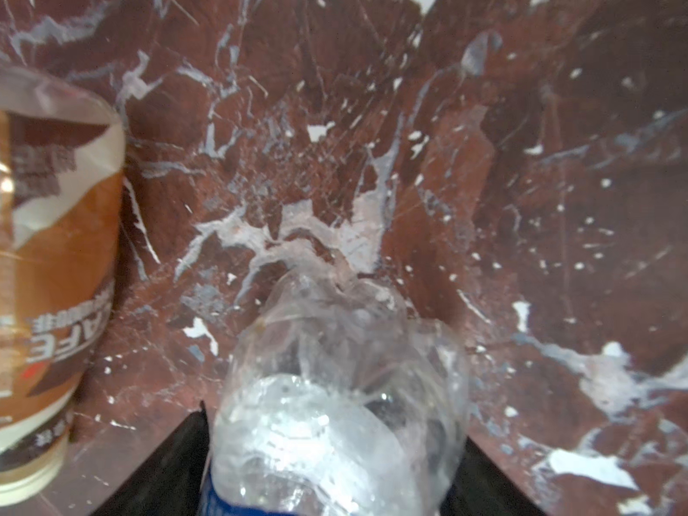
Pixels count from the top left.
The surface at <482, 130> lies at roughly 3.8 inches from the camera.
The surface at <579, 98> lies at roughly 3.6 inches from the camera.
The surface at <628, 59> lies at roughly 3.5 inches from the camera.
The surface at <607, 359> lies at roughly 4.1 inches from the camera.
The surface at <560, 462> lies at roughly 4.4 inches from the camera.
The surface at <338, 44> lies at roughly 3.7 inches from the camera.
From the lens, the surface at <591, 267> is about 3.9 inches away.
